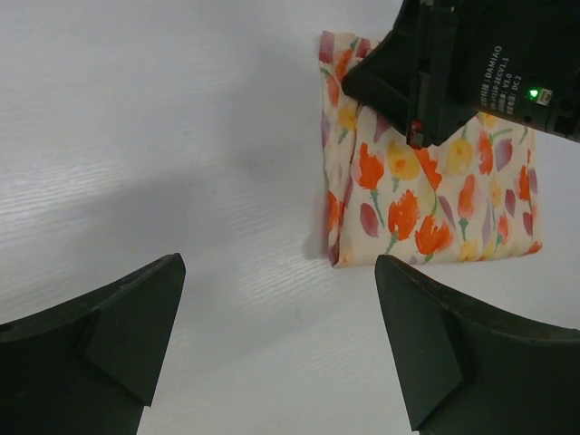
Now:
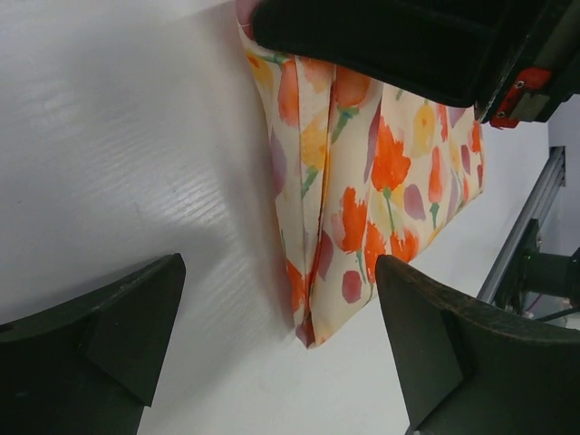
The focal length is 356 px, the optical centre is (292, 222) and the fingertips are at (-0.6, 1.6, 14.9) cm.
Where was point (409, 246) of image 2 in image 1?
[441, 236]
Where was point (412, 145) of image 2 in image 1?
[445, 165]
